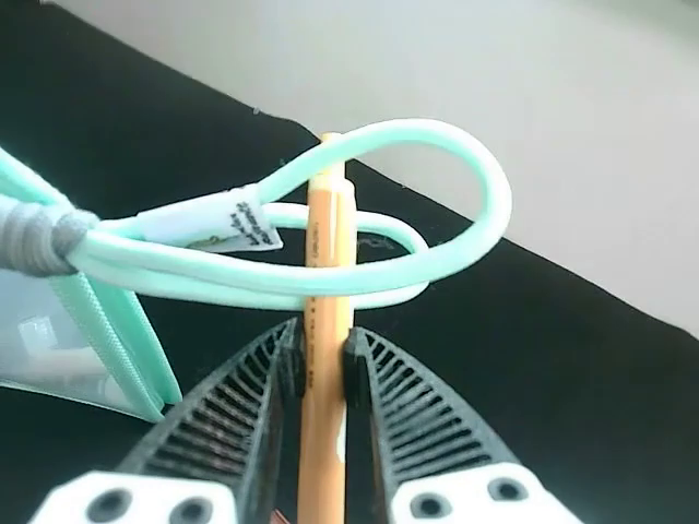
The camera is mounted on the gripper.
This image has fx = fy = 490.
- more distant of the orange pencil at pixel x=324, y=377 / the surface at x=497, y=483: The orange pencil at pixel x=324, y=377
